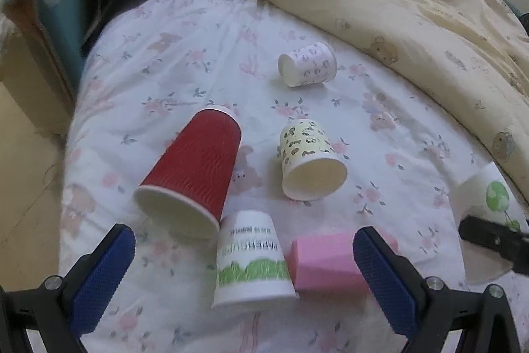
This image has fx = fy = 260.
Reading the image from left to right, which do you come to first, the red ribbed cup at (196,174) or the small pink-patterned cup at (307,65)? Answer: The red ribbed cup
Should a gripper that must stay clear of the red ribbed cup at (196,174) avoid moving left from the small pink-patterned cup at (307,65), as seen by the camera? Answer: Yes
